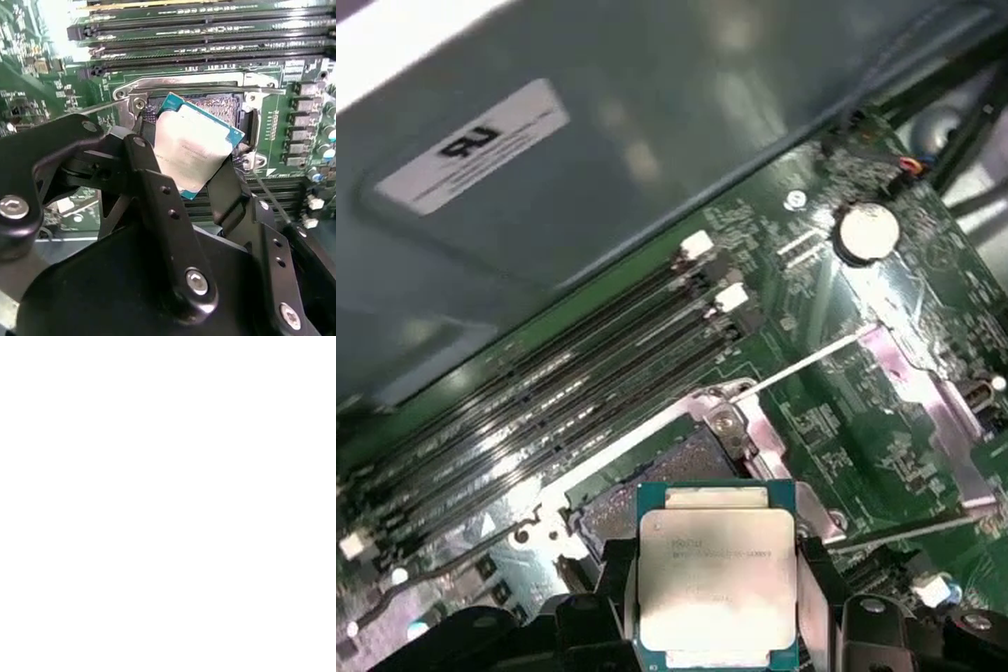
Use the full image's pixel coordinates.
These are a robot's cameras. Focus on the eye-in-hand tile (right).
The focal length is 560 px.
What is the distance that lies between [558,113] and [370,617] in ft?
0.634

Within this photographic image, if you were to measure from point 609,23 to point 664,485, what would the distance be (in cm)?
11.4

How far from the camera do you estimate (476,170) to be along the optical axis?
0.095 meters

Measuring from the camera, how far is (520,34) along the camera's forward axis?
71 mm

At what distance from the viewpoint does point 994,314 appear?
19.3cm

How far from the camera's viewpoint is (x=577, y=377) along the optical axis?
0.645 ft

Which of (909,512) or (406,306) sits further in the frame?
(909,512)

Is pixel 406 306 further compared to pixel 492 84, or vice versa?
pixel 406 306

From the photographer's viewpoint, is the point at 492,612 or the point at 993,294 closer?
the point at 492,612

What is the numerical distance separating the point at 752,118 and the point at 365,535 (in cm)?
17.8

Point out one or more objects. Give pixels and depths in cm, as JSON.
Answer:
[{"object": "cpu cover", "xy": [935, 408], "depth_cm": 15.0}]

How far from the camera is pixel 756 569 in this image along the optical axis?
149mm

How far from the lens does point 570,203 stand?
0.436 ft

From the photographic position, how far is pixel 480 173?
9.6 cm

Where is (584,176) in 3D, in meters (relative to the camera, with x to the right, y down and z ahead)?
(-0.019, -0.035, 0.123)

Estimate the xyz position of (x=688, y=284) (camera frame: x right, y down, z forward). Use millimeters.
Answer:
(6, -17, 190)

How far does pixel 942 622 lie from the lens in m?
0.105

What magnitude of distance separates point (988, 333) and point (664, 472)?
0.124 meters
